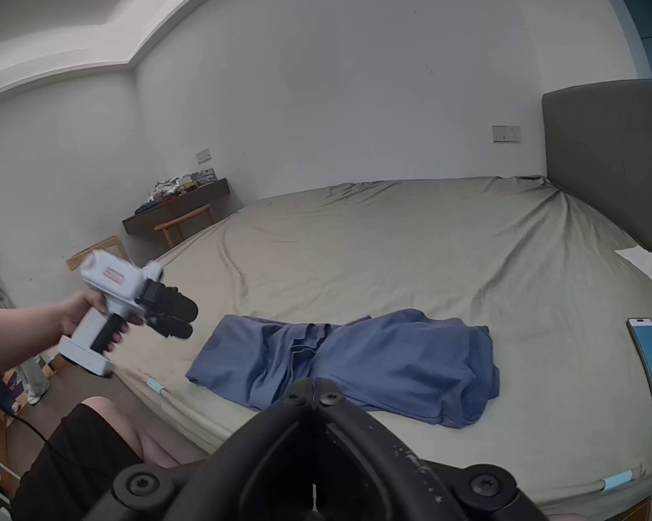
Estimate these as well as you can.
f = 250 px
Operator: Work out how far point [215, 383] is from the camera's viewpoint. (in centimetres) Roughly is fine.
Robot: 33 cm
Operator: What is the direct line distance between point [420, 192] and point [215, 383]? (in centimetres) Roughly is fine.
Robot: 110 cm
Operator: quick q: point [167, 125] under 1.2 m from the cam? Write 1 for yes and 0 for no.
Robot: 0
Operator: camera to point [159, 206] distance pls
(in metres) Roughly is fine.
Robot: 1.48 m
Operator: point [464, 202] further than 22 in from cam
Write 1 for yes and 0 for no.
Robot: 1
